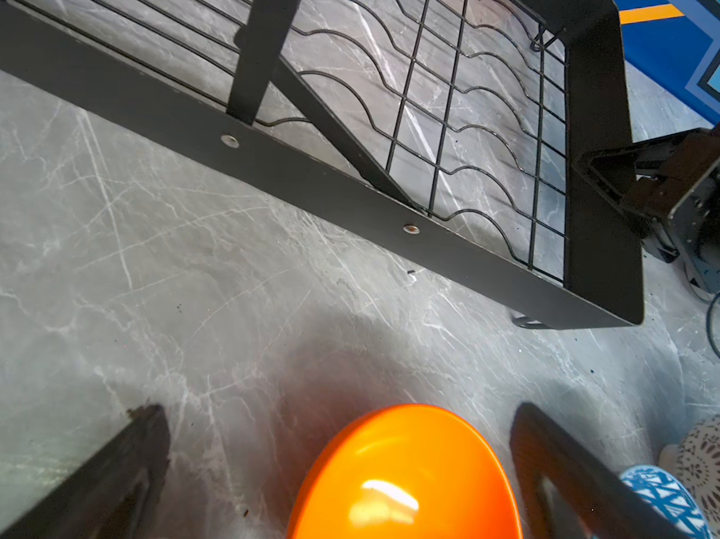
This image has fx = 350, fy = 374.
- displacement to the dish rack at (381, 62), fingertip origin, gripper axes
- 1.3 inches to the right, 2.7 inches up and 9.3 inches forward from the fingertips.
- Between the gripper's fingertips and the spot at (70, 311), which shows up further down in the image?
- In the image, the gripper's fingertips appear further down.
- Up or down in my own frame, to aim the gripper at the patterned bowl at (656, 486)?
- For pointing at the patterned bowl at (656, 486), the required vertical shift in the gripper's own frame is down.
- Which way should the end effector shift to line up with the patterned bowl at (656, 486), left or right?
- Right, that's it.
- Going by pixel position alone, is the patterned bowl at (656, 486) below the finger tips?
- Yes.
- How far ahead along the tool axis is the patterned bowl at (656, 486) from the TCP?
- 2.4 inches ahead.
